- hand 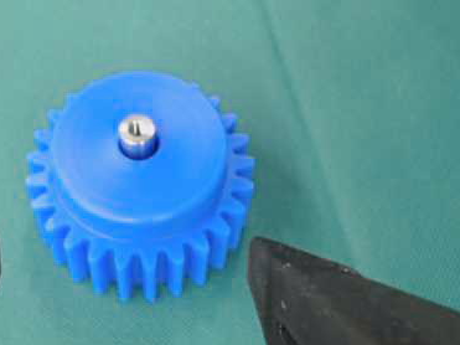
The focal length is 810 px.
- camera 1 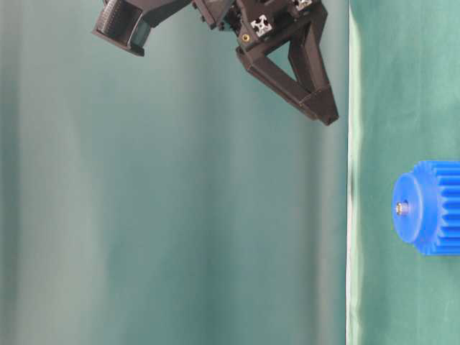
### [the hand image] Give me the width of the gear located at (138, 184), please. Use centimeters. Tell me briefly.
The span of the gear located at (138, 184) from edge to edge is 7.8 centimetres.

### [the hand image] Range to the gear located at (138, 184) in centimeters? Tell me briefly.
From the lens, the gear located at (138, 184) is about 25.9 centimetres away.

